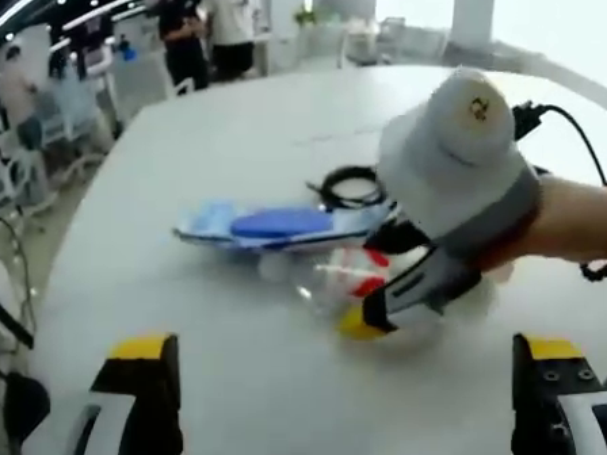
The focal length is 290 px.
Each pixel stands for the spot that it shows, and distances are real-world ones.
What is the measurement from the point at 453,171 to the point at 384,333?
0.13 metres

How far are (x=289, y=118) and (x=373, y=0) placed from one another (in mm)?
4373

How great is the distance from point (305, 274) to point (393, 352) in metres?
0.11

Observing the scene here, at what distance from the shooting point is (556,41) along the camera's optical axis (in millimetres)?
1242

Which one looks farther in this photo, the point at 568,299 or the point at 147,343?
the point at 568,299

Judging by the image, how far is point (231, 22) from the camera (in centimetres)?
192.4

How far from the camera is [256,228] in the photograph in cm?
26.9

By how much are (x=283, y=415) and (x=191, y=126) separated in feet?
2.16

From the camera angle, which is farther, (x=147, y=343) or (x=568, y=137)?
(x=568, y=137)

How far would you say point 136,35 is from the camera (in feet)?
13.46

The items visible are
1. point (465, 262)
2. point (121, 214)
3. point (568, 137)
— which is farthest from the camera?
point (568, 137)

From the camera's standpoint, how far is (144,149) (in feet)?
1.91

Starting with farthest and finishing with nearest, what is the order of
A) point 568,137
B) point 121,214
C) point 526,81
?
1. point 526,81
2. point 568,137
3. point 121,214

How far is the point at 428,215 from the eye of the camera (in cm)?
12.9

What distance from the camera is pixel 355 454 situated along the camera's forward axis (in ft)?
0.52

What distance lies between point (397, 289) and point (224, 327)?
165mm

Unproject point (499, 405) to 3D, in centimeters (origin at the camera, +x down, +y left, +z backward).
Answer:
(15.1, -15.3, -16.1)

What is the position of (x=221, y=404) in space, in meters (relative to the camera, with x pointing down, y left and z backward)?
(0.143, 0.072, -0.197)

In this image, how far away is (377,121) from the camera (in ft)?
1.89

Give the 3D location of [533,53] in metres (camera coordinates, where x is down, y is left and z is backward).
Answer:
(-1.475, -1.873, -1.492)

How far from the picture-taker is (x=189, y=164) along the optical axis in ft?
1.62

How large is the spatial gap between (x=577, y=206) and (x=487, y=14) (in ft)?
10.02

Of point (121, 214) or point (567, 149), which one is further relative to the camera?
point (567, 149)
